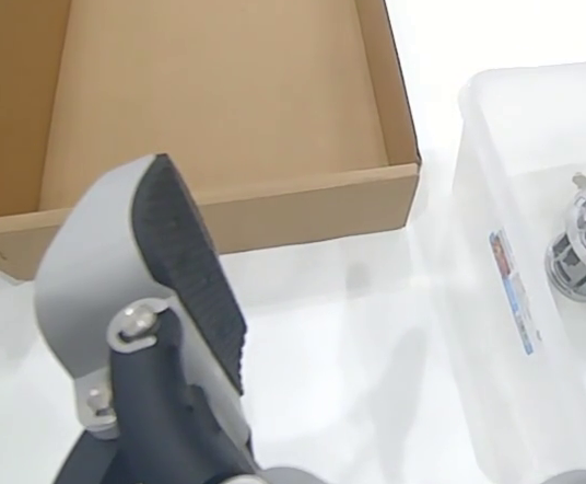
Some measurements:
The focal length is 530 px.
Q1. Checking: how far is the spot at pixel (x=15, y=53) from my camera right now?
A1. Around 32.7 cm.

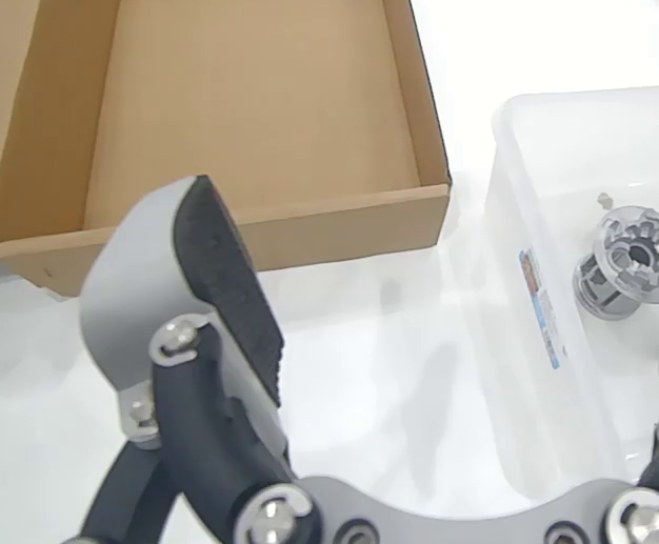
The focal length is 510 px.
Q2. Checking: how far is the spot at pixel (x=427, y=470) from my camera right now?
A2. Around 27.5 cm.

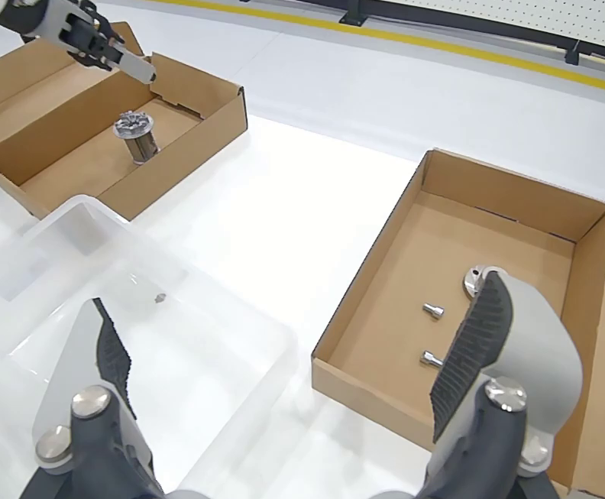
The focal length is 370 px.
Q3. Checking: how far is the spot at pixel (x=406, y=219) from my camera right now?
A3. Around 44.9 cm.

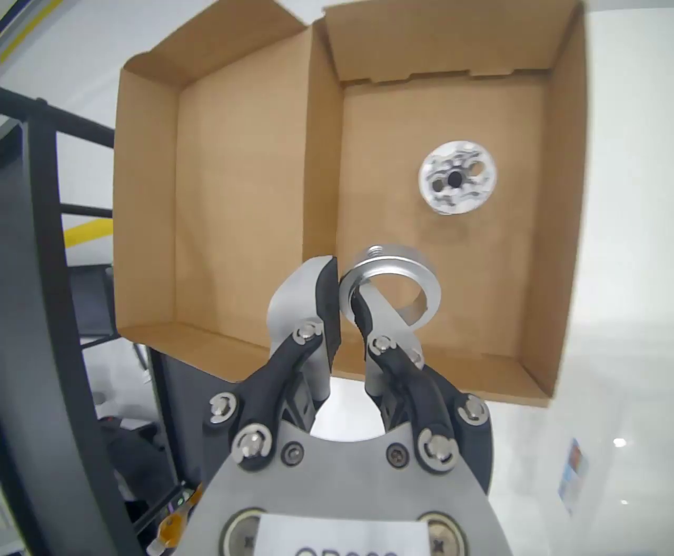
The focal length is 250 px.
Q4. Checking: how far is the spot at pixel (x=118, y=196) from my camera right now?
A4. Around 28.7 cm.

